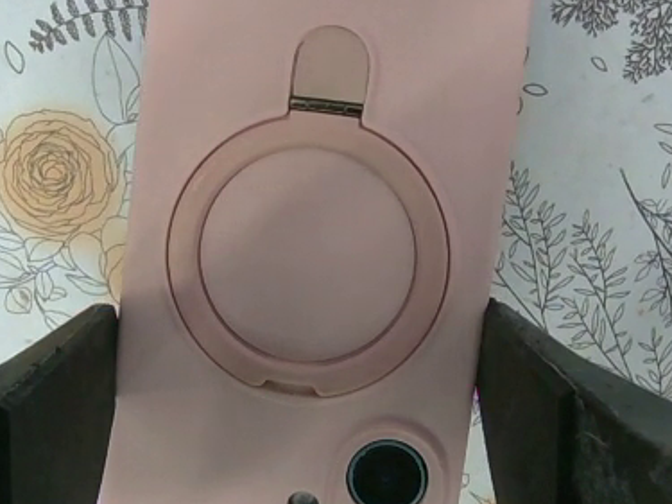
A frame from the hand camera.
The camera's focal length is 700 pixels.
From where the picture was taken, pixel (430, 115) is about 13.7cm away.
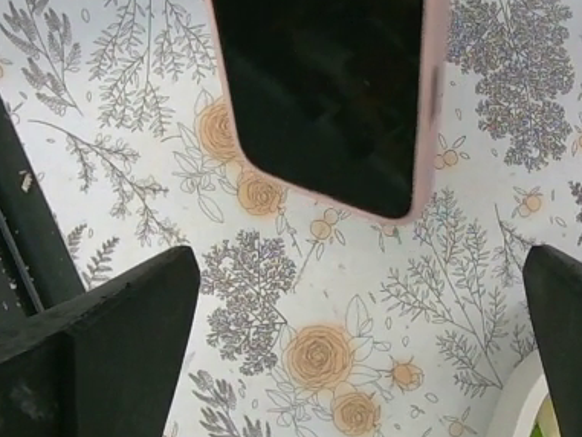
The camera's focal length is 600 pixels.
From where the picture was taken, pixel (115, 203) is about 36.4cm away.
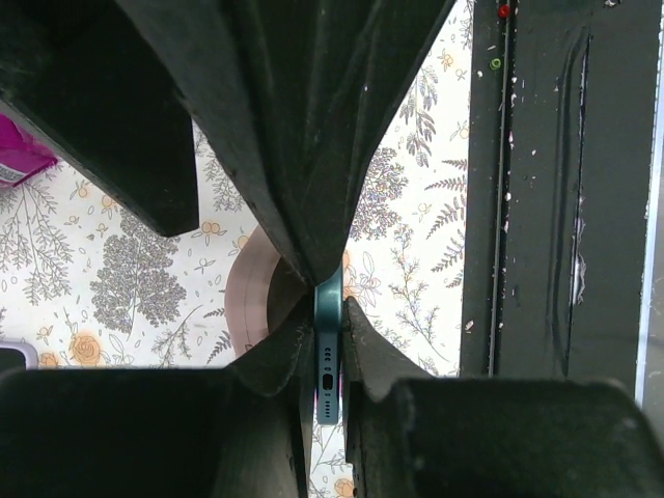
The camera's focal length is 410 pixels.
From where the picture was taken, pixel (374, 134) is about 8.6cm away.
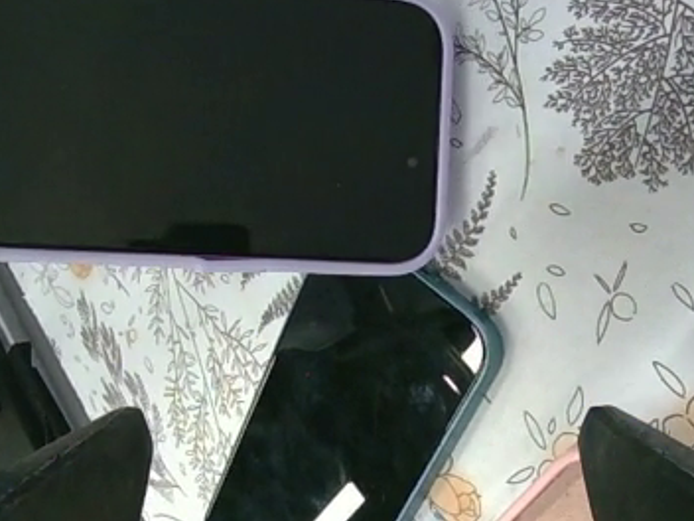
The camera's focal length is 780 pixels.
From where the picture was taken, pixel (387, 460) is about 23.1cm away.
